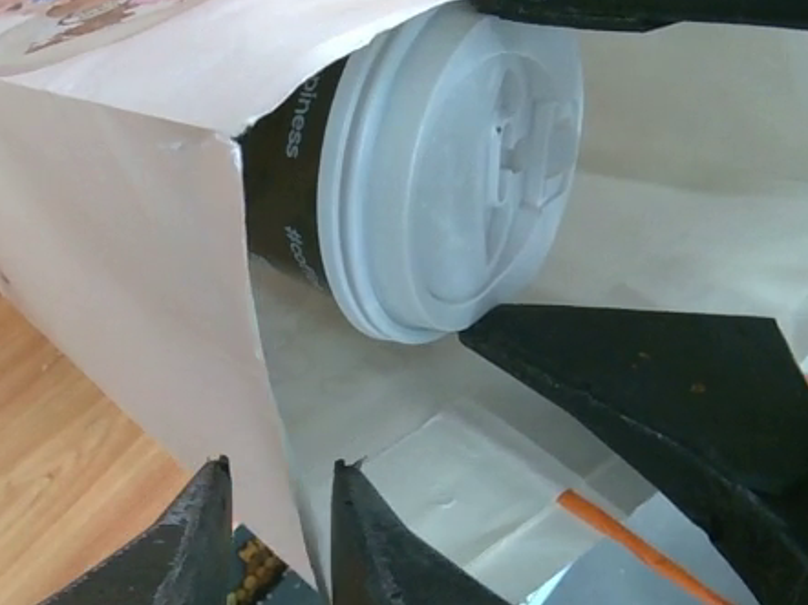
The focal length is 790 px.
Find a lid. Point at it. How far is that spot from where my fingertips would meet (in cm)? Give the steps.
Where the fingertips would meet: pixel (281, 475), depth ≈ 14.9 cm
Lid: pixel (454, 119), depth ≈ 17.0 cm
Ahead = object depth - fingertip depth = 17.0 - 14.9 = 2.1 cm
Right of the fingertips ≈ 3.7 cm
Down from the fingertips ≈ -7.4 cm
Total distance = √(ahead² + right² + down²) = √(2.1² + 3.7² + (-7.4)²) = 8.5 cm
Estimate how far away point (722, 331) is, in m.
0.19
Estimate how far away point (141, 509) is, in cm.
36.9
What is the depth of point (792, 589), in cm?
13.7
